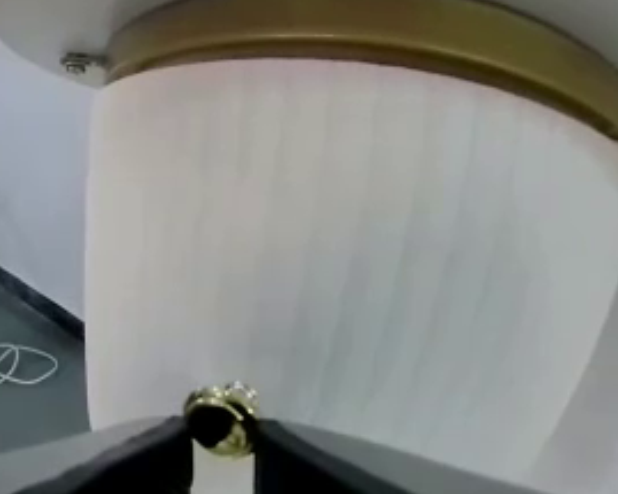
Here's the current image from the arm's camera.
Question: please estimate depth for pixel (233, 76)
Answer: Depth: 10.9 cm.

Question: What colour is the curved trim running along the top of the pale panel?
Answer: Dull gold

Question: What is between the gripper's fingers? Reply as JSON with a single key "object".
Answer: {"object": "shiny round knob"}

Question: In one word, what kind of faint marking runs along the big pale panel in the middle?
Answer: Streaks

